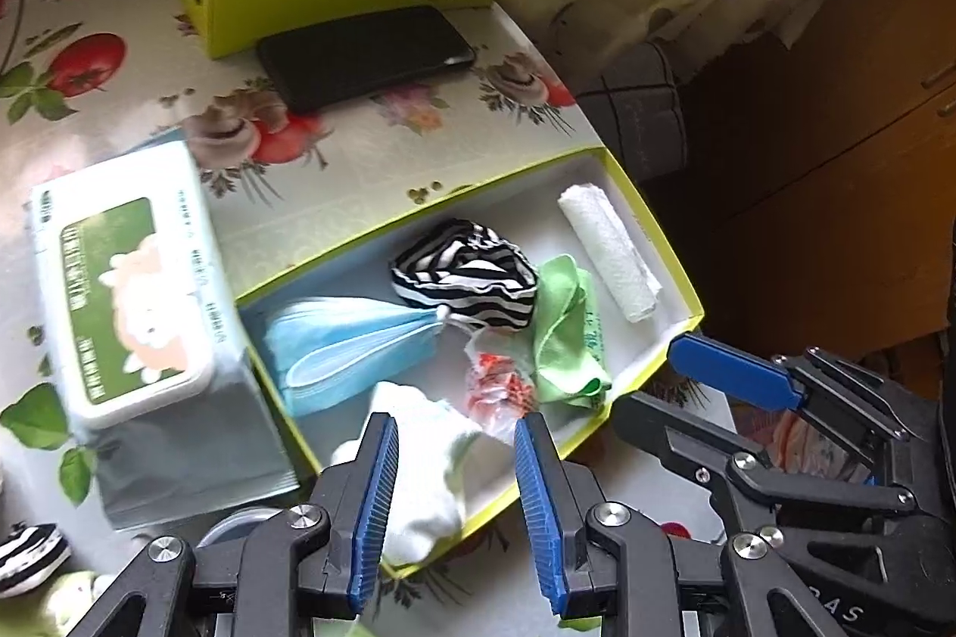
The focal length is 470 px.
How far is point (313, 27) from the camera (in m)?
0.29
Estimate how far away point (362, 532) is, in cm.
7.7
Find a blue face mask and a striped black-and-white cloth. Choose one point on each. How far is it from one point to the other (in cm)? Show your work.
Blue face mask: pixel (331, 349), depth: about 21.2 cm
Striped black-and-white cloth: pixel (461, 267), depth: about 25.5 cm
Difference in the image plane: about 7.4 cm
Depth difference = 25.5 - 21.2 = 4.3 cm
Total distance = sqrt(difference in the image plane^2 + depth difference^2) = sqrt(7.4^2 + 4.3^2) = 8.6 cm
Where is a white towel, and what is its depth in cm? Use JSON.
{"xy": [587, 209], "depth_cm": 30.2}
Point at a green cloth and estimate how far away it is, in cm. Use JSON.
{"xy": [566, 324], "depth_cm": 24.2}
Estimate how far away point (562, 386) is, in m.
0.23
